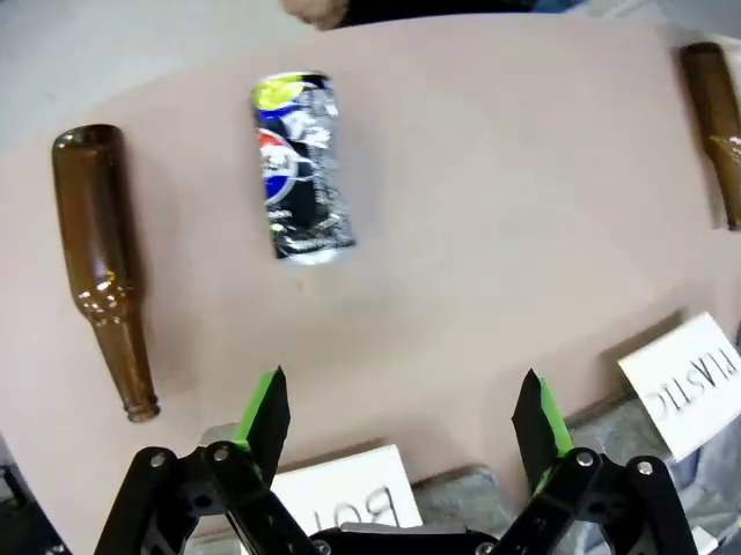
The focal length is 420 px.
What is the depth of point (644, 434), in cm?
29.5
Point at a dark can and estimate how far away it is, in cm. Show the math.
Pixel: (300, 169)
Endpoints: (261, 173), (337, 163)
Size in the image = sqrt((337 - 261)^2 + (173 - 163)^2) = 77 px
Actual size: about 4.7 cm
Depth = focal length * actual size / size in the image = 420 * 4.7 / 77 = 25.6 cm
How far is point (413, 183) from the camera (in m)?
0.293
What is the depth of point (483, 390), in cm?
31.9
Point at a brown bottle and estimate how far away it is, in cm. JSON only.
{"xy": [101, 259], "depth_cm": 21.2}
